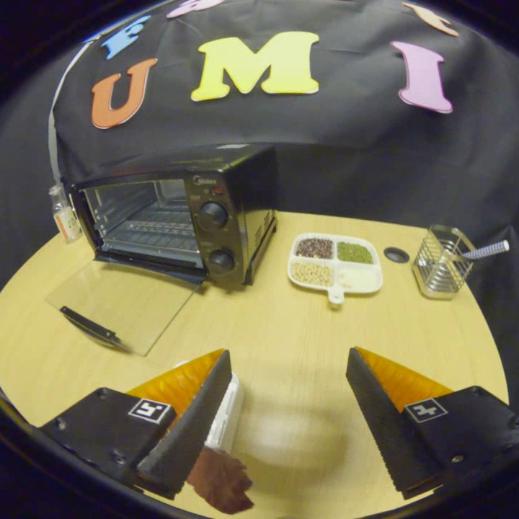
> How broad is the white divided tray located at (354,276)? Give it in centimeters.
15.7
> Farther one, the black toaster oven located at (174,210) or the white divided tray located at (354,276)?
black toaster oven
